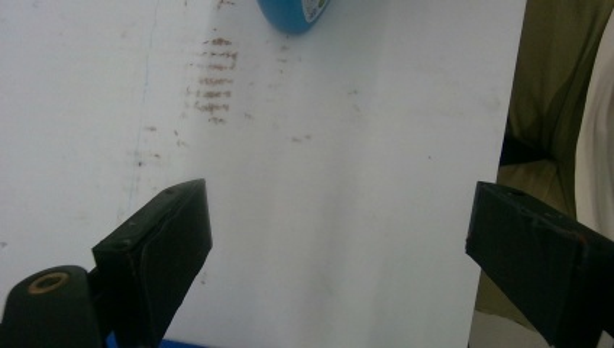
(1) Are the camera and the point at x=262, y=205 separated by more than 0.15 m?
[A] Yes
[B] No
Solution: A
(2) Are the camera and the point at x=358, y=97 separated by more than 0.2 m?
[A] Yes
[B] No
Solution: A
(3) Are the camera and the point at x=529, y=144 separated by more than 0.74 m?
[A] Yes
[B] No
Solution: B
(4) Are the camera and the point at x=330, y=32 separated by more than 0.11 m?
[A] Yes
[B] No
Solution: A
